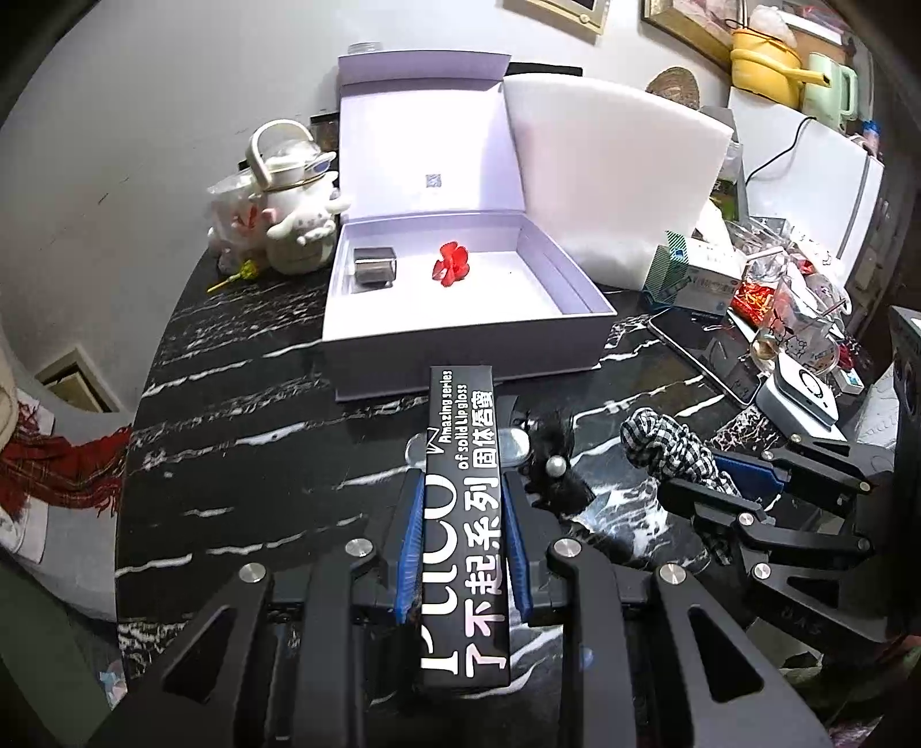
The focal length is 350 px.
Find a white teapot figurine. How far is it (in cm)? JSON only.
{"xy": [295, 218], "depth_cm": 31.6}
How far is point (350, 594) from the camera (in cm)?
6.4
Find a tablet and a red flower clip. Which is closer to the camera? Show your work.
Tablet: pixel (708, 358), depth ≈ 31.1 cm
Red flower clip: pixel (452, 263), depth ≈ 36.0 cm
Compare the depths: 31.1 < 36.0
Answer: tablet
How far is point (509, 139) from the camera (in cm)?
37.5
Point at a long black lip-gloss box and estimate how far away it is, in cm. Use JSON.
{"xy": [464, 507], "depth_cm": 10.7}
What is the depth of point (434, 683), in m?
0.07
